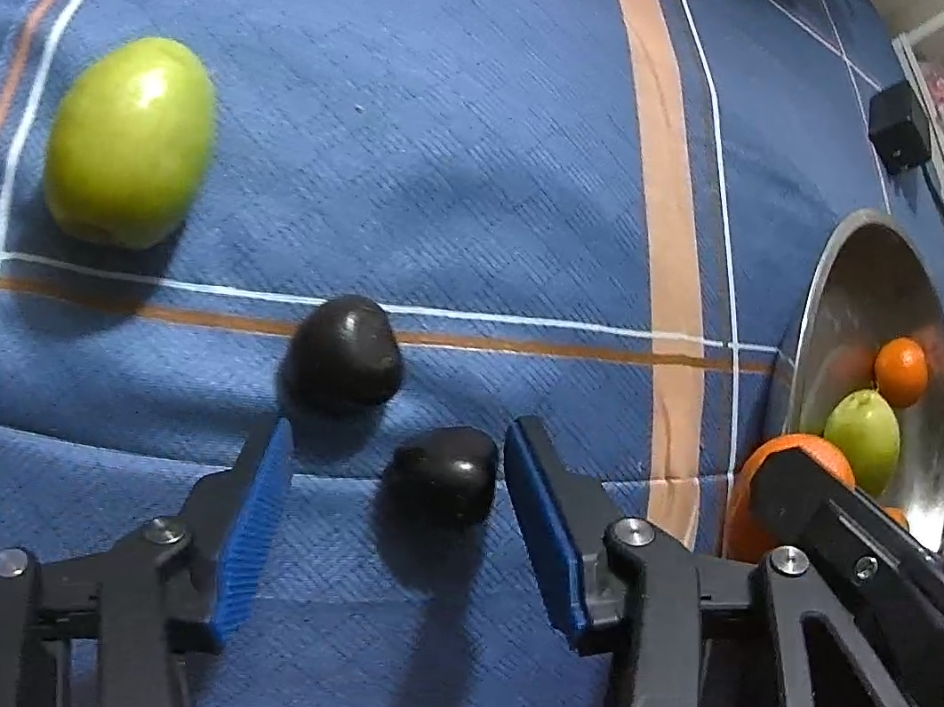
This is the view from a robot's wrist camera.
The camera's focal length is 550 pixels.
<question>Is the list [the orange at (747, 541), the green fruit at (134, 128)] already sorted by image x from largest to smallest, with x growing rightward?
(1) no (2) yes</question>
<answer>(2) yes</answer>
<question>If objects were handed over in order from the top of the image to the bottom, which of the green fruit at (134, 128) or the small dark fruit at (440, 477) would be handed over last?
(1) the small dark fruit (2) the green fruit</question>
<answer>(1) the small dark fruit</answer>
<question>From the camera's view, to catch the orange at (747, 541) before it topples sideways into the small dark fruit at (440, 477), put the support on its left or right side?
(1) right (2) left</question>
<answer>(2) left</answer>
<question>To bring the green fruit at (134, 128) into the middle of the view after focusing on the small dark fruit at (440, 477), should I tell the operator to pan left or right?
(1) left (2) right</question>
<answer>(1) left</answer>
